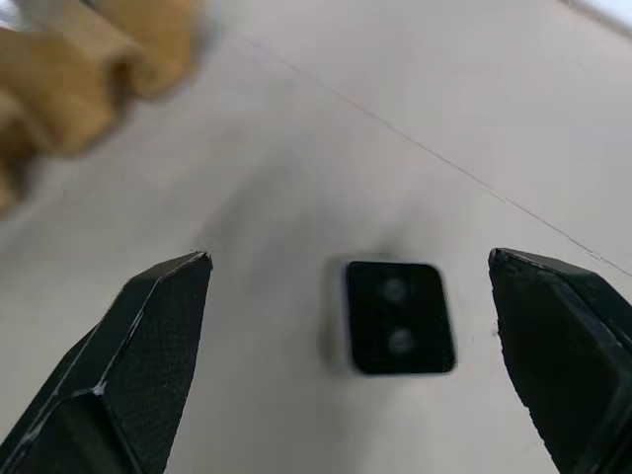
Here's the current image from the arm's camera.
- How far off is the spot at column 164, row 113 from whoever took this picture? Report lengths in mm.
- 181 millimetres
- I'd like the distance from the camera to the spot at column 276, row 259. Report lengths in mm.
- 166 millimetres
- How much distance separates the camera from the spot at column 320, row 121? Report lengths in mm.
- 206 millimetres
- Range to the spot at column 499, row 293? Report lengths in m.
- 0.095 metres
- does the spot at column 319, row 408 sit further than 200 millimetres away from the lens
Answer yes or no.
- no
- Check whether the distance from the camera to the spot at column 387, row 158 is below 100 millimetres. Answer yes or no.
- no
